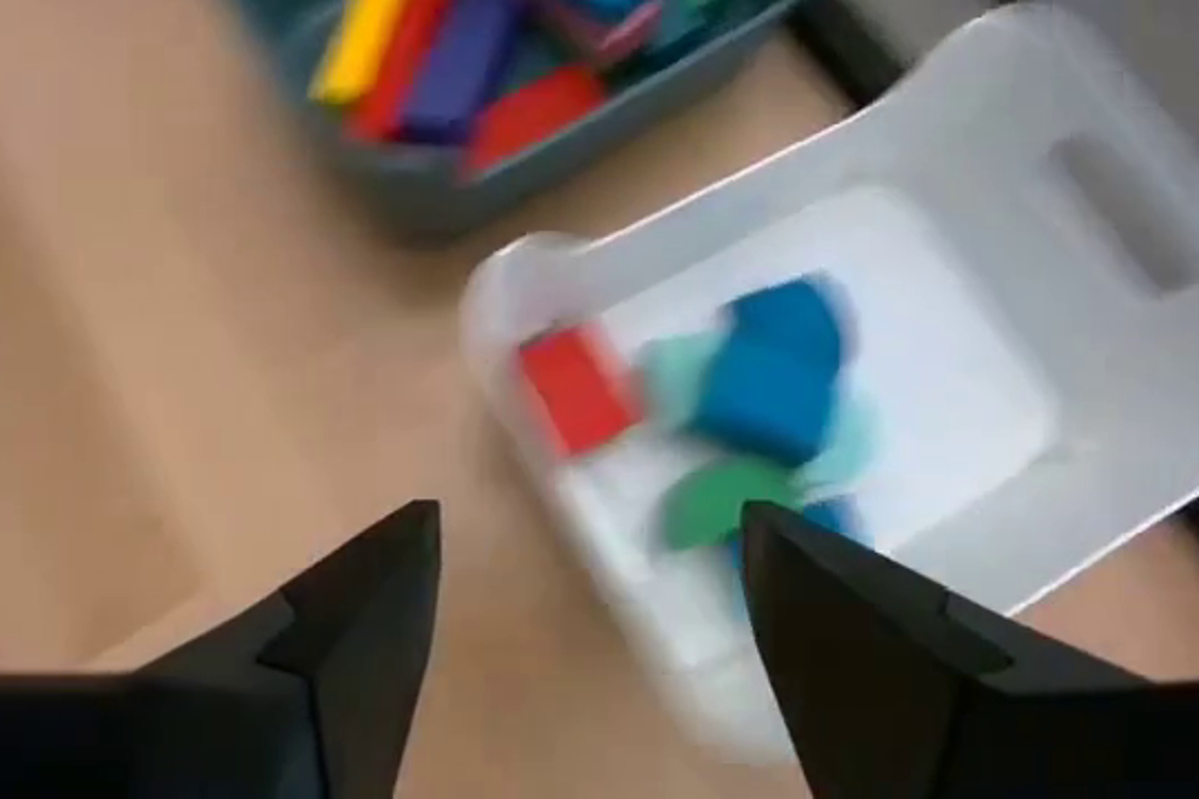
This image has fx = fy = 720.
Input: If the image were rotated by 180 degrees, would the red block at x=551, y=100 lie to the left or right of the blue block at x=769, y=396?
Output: right
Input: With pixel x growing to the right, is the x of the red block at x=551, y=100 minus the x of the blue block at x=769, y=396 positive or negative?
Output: negative
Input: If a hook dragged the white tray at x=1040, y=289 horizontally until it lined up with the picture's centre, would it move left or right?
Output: left
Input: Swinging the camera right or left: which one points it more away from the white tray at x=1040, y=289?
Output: left
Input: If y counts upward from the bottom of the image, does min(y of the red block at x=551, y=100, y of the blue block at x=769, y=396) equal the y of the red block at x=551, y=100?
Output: no
